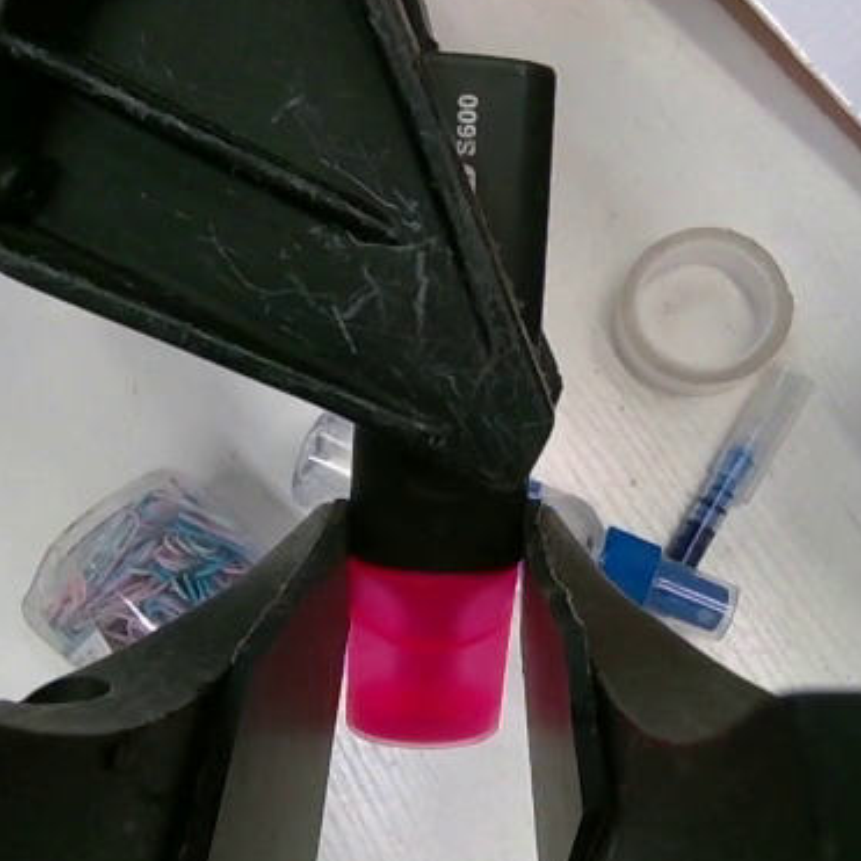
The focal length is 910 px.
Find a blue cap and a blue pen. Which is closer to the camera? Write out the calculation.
Blue cap: at (669, 588), depth ≈ 25.3 cm
Blue pen: at (783, 391), depth ≈ 28.5 cm
Compare the depths: 25.3 < 28.5
Answer: blue cap
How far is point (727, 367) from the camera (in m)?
0.270
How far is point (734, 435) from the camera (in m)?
0.284
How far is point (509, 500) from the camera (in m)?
0.135
